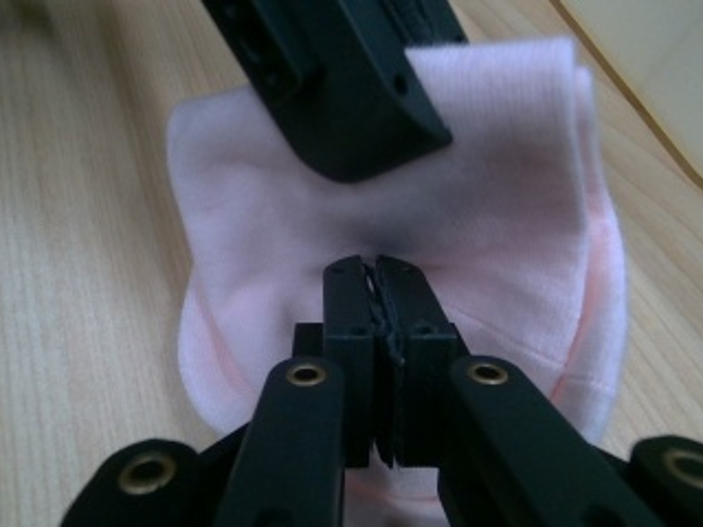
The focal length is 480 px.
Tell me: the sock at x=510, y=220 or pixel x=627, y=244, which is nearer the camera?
sock at x=510, y=220
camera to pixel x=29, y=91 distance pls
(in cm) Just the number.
14.0
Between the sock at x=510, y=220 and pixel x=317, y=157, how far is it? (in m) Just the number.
0.037
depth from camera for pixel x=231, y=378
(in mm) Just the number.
97
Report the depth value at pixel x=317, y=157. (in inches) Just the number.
3.0
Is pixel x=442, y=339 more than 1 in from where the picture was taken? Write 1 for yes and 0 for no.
1
